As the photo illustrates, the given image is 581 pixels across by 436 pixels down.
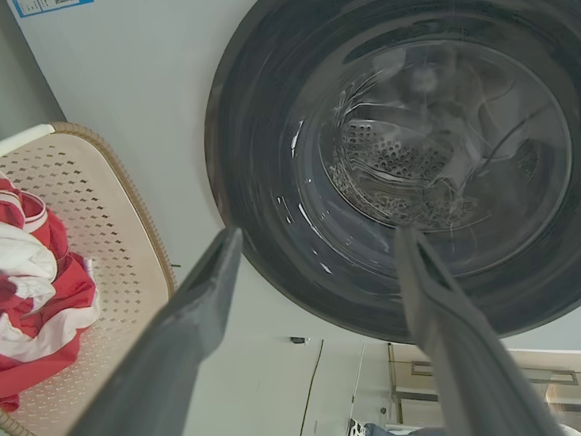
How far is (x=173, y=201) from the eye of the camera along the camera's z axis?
531mm

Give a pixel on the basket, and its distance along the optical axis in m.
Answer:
(116, 240), 0.503 m

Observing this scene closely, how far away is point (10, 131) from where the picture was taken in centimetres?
47.8

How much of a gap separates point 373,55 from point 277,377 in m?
1.197

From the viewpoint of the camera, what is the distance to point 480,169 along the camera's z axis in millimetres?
447

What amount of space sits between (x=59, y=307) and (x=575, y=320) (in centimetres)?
67.3

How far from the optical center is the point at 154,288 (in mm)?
511

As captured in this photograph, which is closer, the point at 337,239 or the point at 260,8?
the point at 260,8

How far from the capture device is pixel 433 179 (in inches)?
18.75

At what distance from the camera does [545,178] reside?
407mm

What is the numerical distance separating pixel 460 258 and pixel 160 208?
0.411m

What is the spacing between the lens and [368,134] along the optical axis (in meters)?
0.468

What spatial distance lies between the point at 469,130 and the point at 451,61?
0.087 meters

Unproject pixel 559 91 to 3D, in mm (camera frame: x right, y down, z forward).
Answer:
(256, -121, 349)

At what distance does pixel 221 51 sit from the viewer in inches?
16.20

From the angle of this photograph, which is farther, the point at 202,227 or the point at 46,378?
the point at 202,227

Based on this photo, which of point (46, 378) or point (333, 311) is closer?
point (46, 378)

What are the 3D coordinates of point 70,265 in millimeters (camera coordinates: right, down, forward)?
(-274, 60, 493)
